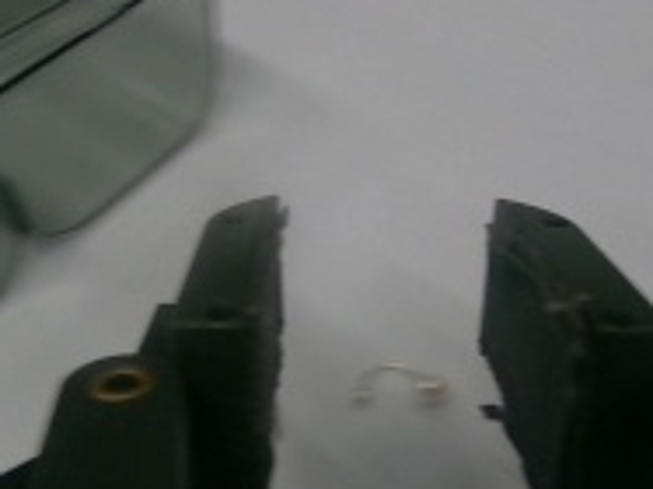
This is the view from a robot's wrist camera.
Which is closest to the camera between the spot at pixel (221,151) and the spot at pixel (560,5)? The spot at pixel (221,151).
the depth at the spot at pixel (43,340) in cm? ~15.0 cm.
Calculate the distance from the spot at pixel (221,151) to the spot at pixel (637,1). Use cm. ~13.9 cm.
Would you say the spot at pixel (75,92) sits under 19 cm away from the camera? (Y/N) Y.
